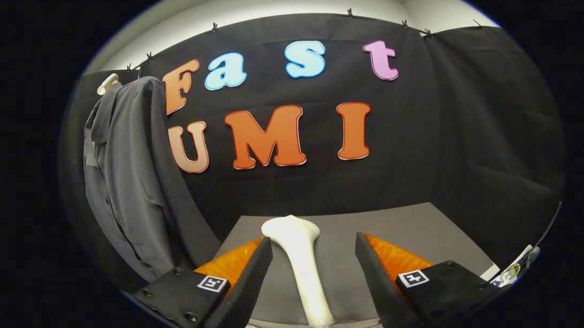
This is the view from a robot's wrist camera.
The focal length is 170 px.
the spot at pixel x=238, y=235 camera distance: 15.1 inches
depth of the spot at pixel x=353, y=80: 29.7 inches
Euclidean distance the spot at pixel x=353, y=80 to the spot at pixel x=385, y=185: 27.9 inches
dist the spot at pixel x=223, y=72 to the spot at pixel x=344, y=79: 25.1 inches
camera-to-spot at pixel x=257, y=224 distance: 17.1 inches
